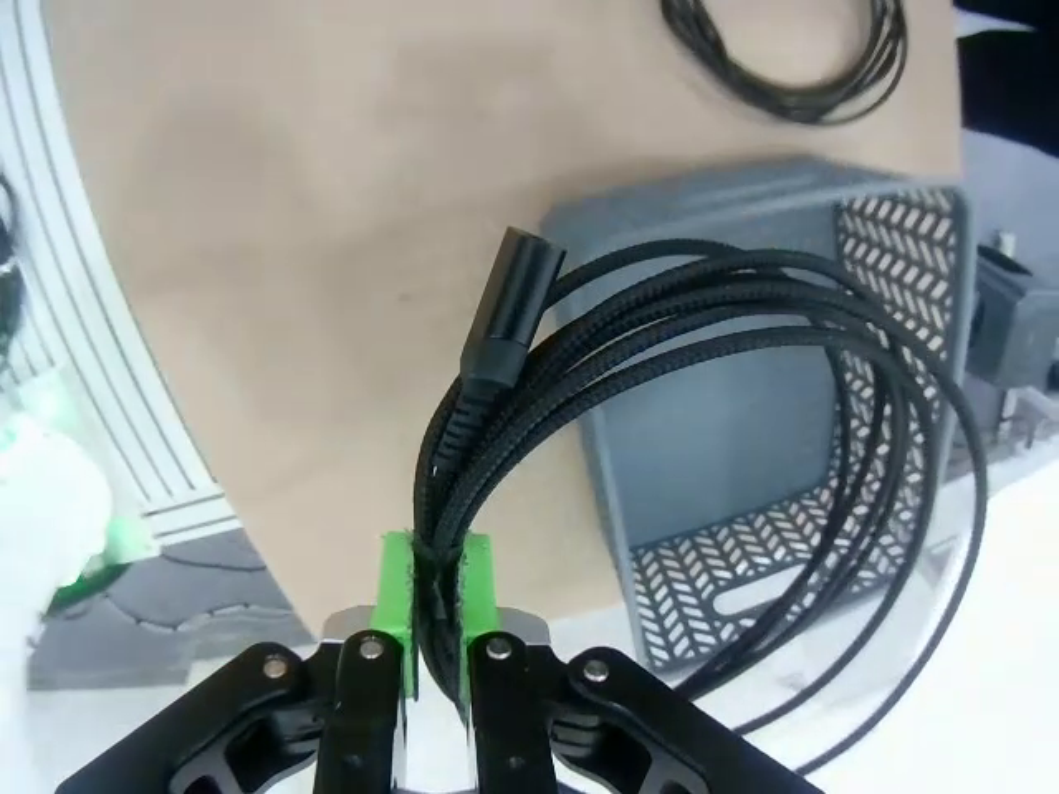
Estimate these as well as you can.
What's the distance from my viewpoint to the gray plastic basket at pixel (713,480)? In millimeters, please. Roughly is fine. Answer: 457
